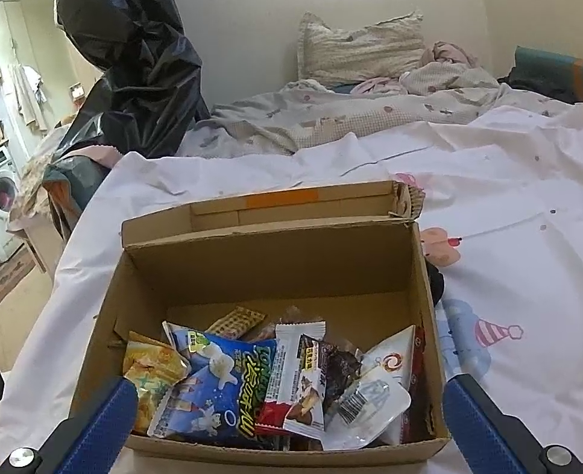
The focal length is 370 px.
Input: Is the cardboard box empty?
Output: No, it has packets inside.
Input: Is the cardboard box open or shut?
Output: Open
Input: Compute the depth of the spot at (345, 21) in camera coordinates. I need it in mm.
Output: 1475 millimetres
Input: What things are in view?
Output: A cardboard box holding several packets, a white sheet, a black plastic bag, a pillow, rumpled fabrics and two gripper fingers.
Input: Is the white sheet seen at (575, 293) more than 130 millimetres from where the picture was taken? Answer yes or no.
Output: Yes
